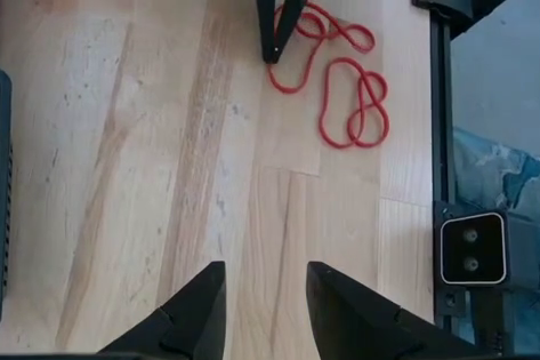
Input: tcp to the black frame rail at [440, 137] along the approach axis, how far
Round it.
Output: 19 centimetres
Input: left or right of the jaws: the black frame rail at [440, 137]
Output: Right
